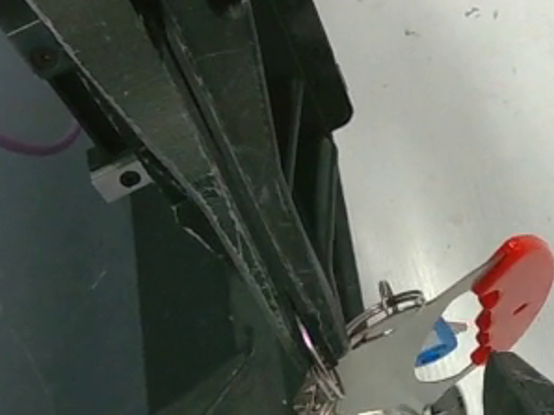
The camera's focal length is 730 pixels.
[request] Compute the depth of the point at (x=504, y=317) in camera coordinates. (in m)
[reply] 0.179 meters or so.
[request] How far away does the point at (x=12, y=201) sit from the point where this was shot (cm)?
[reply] Maybe 60.8 centimeters.
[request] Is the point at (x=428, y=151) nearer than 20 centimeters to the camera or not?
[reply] No.
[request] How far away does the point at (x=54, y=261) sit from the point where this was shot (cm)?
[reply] About 56.6 centimeters from the camera.
